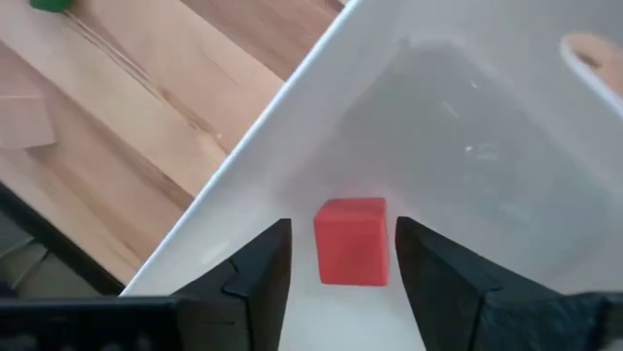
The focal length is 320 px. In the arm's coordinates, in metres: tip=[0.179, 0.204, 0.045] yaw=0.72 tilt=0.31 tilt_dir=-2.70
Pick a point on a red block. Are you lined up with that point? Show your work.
Red block: pixel (348, 220)
Where the gripper would land: (354, 219)
Offset right in the picture ~ -0.002 m
Offset up in the picture ~ -0.001 m
Picture right, in the arm's axes = (cos(yaw), sin(yaw)) = (cos(0.72), sin(0.72)) = (0.752, 0.659)
Picture up, in the arm's axes = (-sin(yaw), cos(yaw)) = (-0.659, 0.752)
Move = offset right * picture right + offset up * picture up = -0.002 * (0.752, 0.659) + (-0.001) * (-0.659, 0.752) = (-0.001, -0.002) m
New position = tip + move = (0.179, 0.204) + (-0.001, -0.002) = (0.178, 0.202) m
Distance to move = sqrt((-0.001)**2 + (-0.002)**2) = 0.002 m
Lined up (within 0.02 m)? 0.002 < 0.02, so yes
